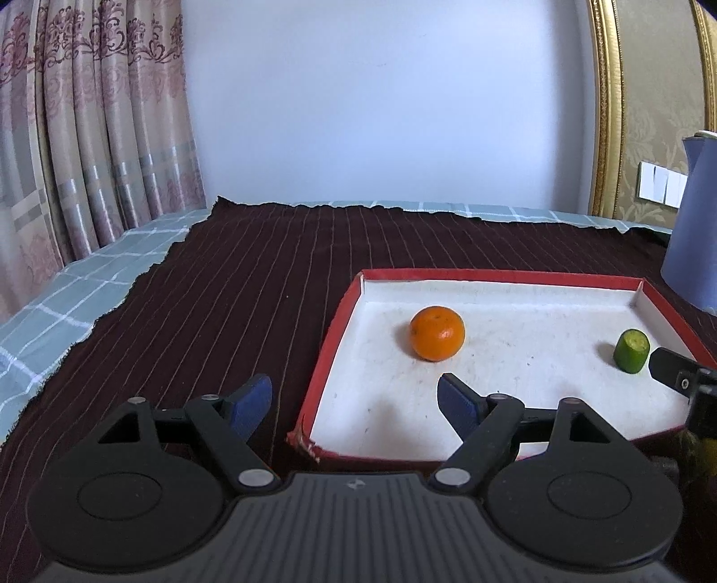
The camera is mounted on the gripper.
Does the spot at pixel (320, 222) sit beyond the 1000 mm mark from the camera?
Answer:
nope
Does the spot at pixel (520, 246) sit beyond the 900 mm mark from the camera?
Answer:
nope
Does the spot at pixel (474, 463) sit beyond the 37 mm mark from the camera?
Answer:
yep
Does the spot at pixel (160, 245) sit beyond the 1000 mm mark from the camera?
Answer:
nope
Does the spot at pixel (512, 350) sit beyond the 200 mm mark from the camera?
Answer:
yep
Does the spot at pixel (473, 158) sit beyond the 590 mm mark from the camera?
Answer:
yep
What is the direct line distance between the spot at pixel (160, 245) and the spot at pixel (474, 463) (mm)? A rough figure will do.
Answer:
About 623 mm, straight-line.
